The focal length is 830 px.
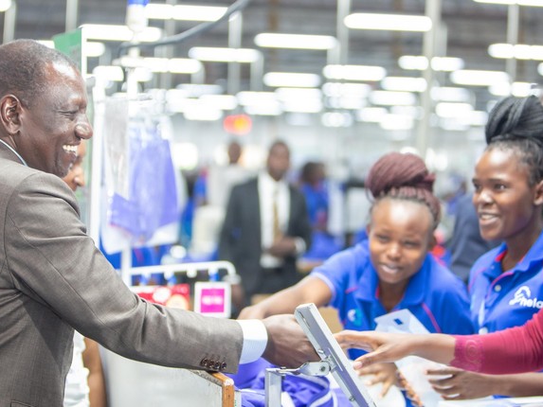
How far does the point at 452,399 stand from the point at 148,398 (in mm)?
915

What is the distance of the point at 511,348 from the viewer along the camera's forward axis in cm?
243

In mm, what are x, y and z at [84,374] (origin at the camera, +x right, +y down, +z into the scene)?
(-604, 553, 2683)

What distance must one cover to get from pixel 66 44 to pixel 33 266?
1249 mm

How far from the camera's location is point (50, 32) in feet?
58.6

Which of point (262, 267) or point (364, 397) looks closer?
point (364, 397)

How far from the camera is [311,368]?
1865 mm

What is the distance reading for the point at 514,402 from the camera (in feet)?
7.78

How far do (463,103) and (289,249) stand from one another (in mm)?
18923

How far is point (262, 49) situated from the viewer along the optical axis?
20.2 m

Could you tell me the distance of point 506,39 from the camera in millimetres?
17661

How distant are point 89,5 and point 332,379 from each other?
1470cm

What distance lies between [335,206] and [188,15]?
3113mm

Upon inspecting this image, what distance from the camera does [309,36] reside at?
11.2 meters

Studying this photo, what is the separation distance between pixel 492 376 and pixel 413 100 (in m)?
21.9

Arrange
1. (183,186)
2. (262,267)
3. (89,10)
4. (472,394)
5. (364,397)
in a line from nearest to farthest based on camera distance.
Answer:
(364,397) < (472,394) < (262,267) < (183,186) < (89,10)

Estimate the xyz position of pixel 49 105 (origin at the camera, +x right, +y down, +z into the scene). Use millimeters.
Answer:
(-532, -235, 1991)

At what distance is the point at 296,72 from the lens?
74.8ft

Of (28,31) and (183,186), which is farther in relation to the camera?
(28,31)

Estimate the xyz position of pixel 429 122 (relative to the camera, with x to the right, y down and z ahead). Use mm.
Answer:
(911, -467, 4785)

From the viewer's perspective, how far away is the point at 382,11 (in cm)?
1566

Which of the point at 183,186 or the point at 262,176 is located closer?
the point at 262,176

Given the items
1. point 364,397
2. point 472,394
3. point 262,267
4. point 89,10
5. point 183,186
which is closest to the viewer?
point 364,397
